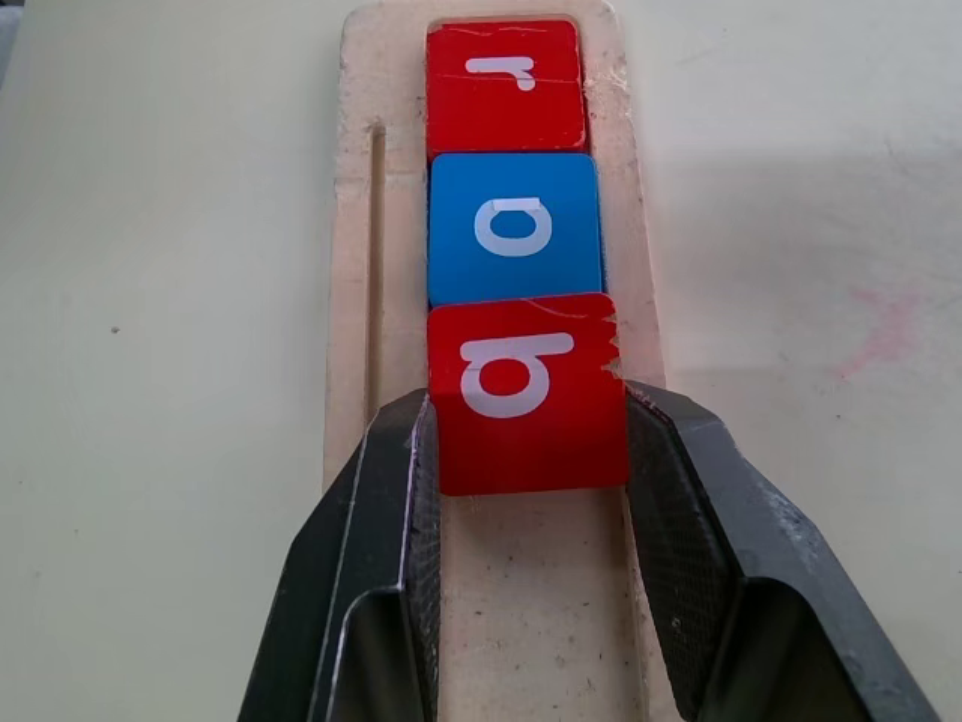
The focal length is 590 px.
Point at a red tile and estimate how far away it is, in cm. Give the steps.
Location: (526, 387)
Edges: (519, 301), (535, 490)
Size in the image = √((535 - 519)² + (490 - 301)²) = 190 px
True size ≈ 3.1 cm
Distance = focal length × true size / size in the image = 590 × 3.1 / 190 = 9.6 cm
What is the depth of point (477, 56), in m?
0.125
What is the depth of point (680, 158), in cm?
12.2
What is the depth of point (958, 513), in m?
0.101
